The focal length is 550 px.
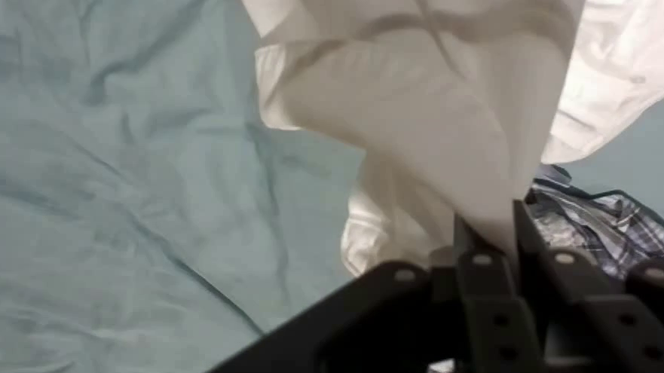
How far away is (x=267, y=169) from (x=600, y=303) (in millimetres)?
508

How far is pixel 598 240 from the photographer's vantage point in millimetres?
486

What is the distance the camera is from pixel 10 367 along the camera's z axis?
865mm

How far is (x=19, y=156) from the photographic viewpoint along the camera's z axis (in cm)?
67.3

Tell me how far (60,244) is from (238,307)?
9.17 inches

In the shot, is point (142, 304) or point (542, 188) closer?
point (542, 188)

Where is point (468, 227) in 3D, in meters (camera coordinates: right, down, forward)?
(0.036, 0.011, 0.144)

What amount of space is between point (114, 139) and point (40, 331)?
1.143ft

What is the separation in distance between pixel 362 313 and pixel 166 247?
602 millimetres

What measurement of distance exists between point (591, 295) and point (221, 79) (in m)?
0.499

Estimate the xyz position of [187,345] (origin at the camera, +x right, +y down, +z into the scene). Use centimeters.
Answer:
(-18.4, 20.5, 73.8)

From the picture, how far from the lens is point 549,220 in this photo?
0.493 metres

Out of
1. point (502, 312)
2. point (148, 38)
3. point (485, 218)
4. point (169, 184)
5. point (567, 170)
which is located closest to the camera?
point (502, 312)

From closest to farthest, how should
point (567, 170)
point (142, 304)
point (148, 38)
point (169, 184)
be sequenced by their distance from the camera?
point (567, 170) → point (148, 38) → point (169, 184) → point (142, 304)

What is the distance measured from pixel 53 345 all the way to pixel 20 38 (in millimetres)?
431

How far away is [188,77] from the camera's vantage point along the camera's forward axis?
0.570 metres

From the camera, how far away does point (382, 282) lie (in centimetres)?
11.8

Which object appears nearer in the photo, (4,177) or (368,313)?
(368,313)

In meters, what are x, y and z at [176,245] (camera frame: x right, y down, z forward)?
(-0.178, 0.068, 0.669)

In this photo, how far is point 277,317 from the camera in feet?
2.210

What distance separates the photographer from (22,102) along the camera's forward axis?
2.088 ft

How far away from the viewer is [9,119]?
65.2 cm

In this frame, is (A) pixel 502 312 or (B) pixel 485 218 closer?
(A) pixel 502 312
